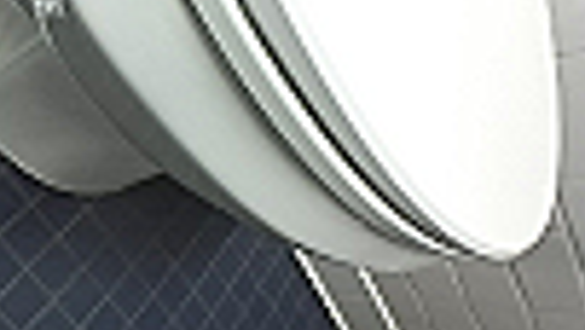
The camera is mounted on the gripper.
Point [257, 14] has a depth from the camera of 20 centimetres.
The nearer to the camera, of point [165, 66] and point [130, 251], is point [165, 66].
The range from the camera to point [55, 124] is 49 centimetres.
The 3D distance between point [78, 165] and point [165, 66] comes to 35 centimetres.
Point [78, 165] has a depth from the camera of 53 centimetres.
